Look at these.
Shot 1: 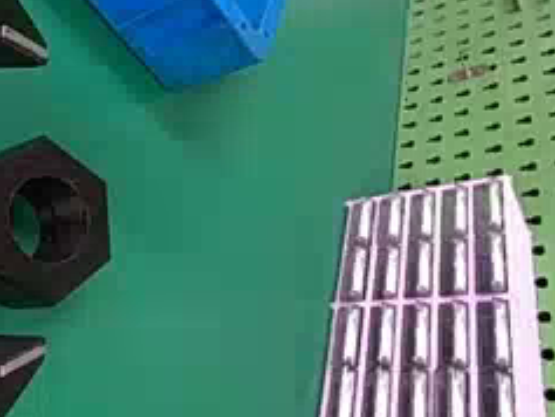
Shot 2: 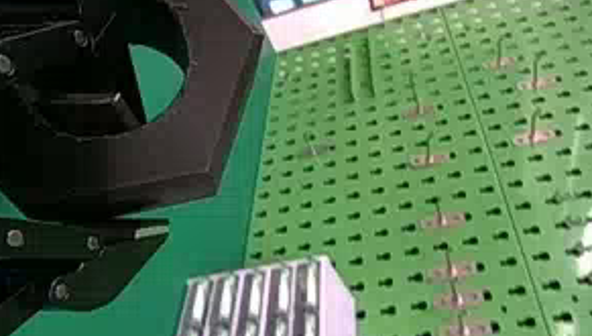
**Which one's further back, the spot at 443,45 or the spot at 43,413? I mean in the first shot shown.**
The spot at 443,45

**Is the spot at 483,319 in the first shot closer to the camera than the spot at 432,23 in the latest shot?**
Yes

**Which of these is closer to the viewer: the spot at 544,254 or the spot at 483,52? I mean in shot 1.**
The spot at 544,254

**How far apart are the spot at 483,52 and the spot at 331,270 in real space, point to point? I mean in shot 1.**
59.8 cm

